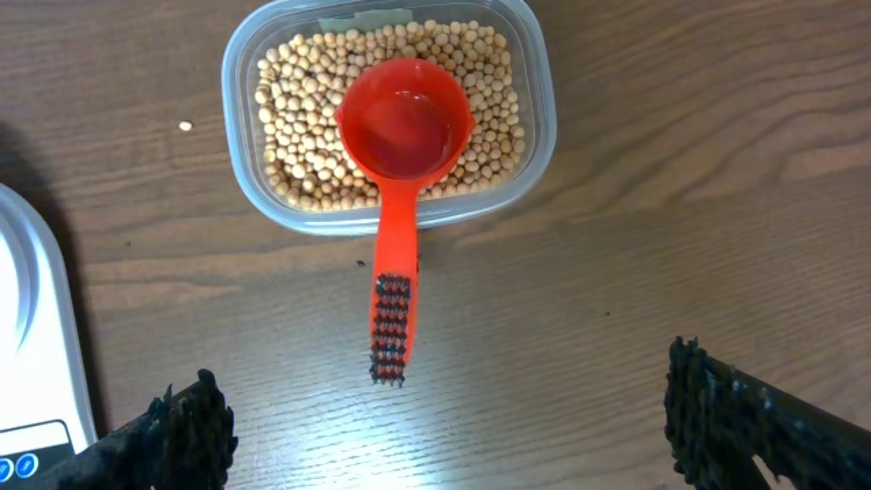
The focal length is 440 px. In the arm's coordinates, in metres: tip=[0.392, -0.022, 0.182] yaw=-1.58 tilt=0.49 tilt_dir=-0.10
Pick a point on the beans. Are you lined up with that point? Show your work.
Beans: at (294, 123)
Spot straight below the gripper: (420, 332)
Offset right in the picture ~ -0.067 m
Offset up in the picture ~ 0.105 m
Picture right, in the arm's axes = (cos(yaw), sin(yaw)) = (cos(-1.58), sin(-1.58)) = (-0.009, -1.000)
Picture up, in the arm's axes = (-sin(yaw), cos(yaw)) = (1.000, -0.009)
Move = offset right * picture right + offset up * picture up = -0.067 * (-0.009, -1.000) + 0.105 * (1.000, -0.009) = (0.106, 0.066) m
Goal = tip + move = (0.392, -0.022) + (0.106, 0.066) = (0.498, 0.044) m
Length of the move = sqrt(0.106**2 + 0.066**2) = 0.125 m
Lined up (within 0.02 m)? 0.125 >= 0.02, so no
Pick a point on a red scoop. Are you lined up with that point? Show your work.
Red scoop: at (402, 123)
Spot straight below the gripper: (420, 332)
Offset right in the picture ~ -0.010 m
Offset up in the picture ~ 0.103 m
Picture right, in the arm's axes = (cos(yaw), sin(yaw)) = (cos(-1.58), sin(-1.58)) = (-0.009, -1.000)
Picture up, in the arm's axes = (-sin(yaw), cos(yaw)) = (1.000, -0.009)
Move = offset right * picture right + offset up * picture up = -0.010 * (-0.009, -1.000) + 0.103 * (1.000, -0.009) = (0.103, 0.009) m
Goal = tip + move = (0.392, -0.022) + (0.103, 0.009) = (0.495, -0.013) m
Length of the move = sqrt(0.103**2 + 0.009**2) = 0.103 m
Lined up (within 0.02 m)? 0.103 >= 0.02, so no
